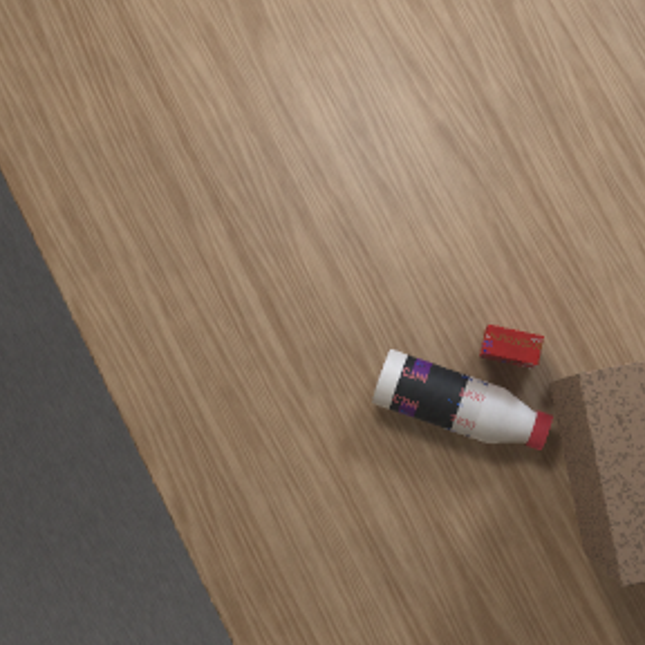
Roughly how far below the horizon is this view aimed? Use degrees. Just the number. 84
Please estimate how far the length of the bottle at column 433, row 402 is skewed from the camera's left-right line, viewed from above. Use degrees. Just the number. 19
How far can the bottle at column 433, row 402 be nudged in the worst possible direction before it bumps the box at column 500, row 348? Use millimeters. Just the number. 18
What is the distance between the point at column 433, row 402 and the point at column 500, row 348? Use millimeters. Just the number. 70
